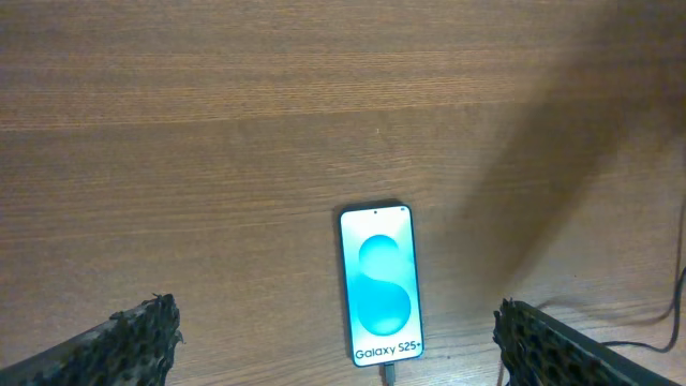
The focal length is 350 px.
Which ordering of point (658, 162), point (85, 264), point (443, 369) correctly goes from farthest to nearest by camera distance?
1. point (658, 162)
2. point (443, 369)
3. point (85, 264)

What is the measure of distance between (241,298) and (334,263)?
0.10m

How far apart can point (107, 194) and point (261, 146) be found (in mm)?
147

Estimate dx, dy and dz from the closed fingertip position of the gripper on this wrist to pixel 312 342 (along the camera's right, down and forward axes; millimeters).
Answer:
(-30, 115, 253)

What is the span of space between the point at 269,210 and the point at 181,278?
0.340 ft

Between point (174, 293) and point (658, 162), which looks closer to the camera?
point (174, 293)

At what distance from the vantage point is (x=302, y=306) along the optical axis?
34.8 centimetres

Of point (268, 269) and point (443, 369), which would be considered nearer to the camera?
point (268, 269)

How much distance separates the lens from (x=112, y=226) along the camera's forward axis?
0.32 metres

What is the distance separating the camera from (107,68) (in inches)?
12.68

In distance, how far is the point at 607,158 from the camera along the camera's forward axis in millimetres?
415

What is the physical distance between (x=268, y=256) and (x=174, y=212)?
98 millimetres

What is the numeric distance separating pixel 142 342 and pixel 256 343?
281 millimetres

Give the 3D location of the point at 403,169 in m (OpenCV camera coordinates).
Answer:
(0.063, -0.025, 0.370)

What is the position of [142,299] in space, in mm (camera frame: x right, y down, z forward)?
(-188, 99, 322)

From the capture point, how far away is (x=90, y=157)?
12.52 inches

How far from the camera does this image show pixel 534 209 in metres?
0.40

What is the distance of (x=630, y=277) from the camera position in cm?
41.5

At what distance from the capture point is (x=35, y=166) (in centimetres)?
31.0

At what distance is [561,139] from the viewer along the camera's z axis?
1.326 ft

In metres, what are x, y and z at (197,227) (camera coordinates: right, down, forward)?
(-0.140, 0.032, 0.333)

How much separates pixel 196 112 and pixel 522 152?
0.35m

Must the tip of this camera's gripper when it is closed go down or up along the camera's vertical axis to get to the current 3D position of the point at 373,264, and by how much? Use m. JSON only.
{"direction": "down", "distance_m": 0.037}

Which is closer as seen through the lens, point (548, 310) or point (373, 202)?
point (373, 202)

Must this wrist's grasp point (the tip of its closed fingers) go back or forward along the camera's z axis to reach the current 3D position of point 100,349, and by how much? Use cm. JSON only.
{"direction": "back", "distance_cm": 2.6}

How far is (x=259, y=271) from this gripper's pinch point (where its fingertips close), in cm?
26.3

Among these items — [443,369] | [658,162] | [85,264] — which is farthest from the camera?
[658,162]
